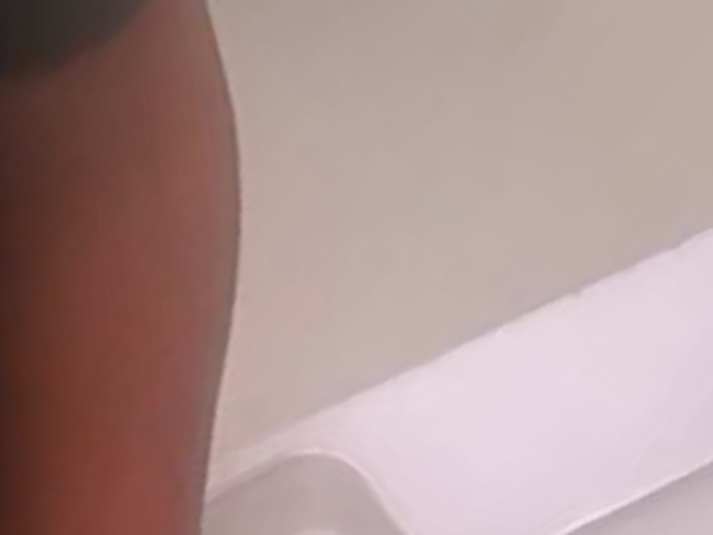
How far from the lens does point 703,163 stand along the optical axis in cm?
239.2

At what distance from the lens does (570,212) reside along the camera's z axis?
2.441m

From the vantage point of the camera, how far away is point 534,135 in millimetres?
2441

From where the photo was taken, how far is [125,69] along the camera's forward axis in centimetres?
37.0

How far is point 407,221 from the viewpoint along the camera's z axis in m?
2.465

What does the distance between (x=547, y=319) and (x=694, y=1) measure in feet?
5.376

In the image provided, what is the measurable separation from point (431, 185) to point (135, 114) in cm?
212.4

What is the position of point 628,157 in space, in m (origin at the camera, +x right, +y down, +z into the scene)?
(0.437, -0.179, 2.404)

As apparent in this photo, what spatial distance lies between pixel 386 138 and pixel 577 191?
1.073ft

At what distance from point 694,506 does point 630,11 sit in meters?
1.701

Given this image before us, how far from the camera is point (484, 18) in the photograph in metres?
2.382

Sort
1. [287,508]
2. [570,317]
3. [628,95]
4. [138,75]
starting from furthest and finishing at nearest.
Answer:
[628,95] → [570,317] → [287,508] → [138,75]

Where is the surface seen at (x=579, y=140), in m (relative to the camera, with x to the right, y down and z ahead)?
(0.360, -0.207, 2.413)

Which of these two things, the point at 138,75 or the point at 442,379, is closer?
the point at 138,75

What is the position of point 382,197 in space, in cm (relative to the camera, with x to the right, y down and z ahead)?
(4.3, -11.9, 251.5)

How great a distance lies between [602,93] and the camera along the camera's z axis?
2.367 meters

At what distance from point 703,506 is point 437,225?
179.3cm

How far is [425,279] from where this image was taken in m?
2.543

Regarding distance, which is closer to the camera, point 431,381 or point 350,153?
point 431,381

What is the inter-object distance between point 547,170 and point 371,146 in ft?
0.962

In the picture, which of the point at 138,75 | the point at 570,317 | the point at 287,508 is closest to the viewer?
the point at 138,75

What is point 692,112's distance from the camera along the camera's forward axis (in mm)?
2352

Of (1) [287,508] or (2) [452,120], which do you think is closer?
(1) [287,508]
